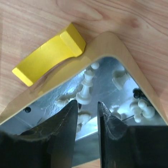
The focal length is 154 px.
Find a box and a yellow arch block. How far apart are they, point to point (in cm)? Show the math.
Box: at (111, 43), depth ≈ 13.1 cm
Yellow arch block: at (50, 57), depth ≈ 16.1 cm
Gap across the image ≈ 6.0 cm
Depth gap = 16.1 - 13.1 = 3.0 cm
Total distance = √(gap across the image² + depth gap²) = √(6.0² + 3.0²) = 6.7 cm
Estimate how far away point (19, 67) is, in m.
0.155
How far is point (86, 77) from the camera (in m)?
0.175
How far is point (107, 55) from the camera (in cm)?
11.3
